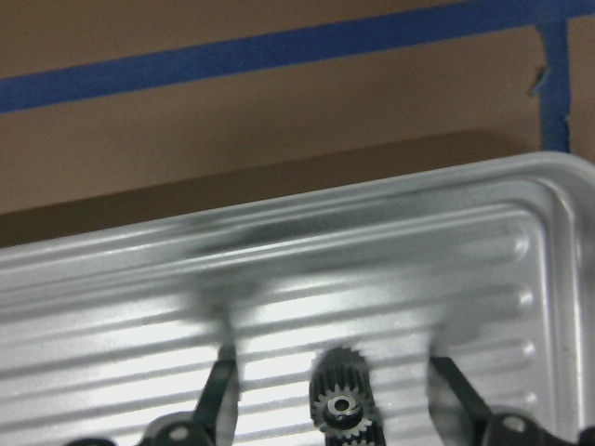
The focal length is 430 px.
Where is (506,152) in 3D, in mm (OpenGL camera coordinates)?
(66, 23, -139)

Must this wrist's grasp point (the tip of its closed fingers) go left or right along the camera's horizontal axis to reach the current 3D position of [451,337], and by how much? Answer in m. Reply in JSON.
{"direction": "right", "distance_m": 0.040}

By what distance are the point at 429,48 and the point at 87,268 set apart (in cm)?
12.9

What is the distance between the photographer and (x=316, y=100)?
0.443 ft

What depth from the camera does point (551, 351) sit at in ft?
0.492

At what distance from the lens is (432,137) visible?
0.451 feet

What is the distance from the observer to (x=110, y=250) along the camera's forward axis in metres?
0.139

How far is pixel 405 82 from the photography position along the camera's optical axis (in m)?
0.134

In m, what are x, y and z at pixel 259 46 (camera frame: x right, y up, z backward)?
(-0.012, 0.054, -0.132)

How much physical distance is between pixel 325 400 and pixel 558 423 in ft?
0.287

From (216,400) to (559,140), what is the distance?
0.435ft

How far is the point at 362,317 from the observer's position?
14.7 centimetres

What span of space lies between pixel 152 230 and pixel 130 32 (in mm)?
61

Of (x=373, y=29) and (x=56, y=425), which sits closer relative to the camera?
(x=373, y=29)

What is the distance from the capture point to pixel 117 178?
0.457ft

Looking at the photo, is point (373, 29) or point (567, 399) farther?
point (567, 399)

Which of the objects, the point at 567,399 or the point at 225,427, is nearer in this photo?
the point at 225,427

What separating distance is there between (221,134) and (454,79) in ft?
0.244

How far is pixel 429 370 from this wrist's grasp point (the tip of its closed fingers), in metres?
0.035

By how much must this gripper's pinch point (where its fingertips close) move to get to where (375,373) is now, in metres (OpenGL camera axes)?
(0.015, 0.005, 0.009)

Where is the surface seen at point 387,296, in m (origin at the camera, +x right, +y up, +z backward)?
(0.030, -0.025, -0.146)

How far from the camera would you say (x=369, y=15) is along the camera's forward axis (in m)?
0.131

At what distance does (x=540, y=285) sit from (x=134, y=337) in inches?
5.46

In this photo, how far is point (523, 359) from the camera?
15.0 cm
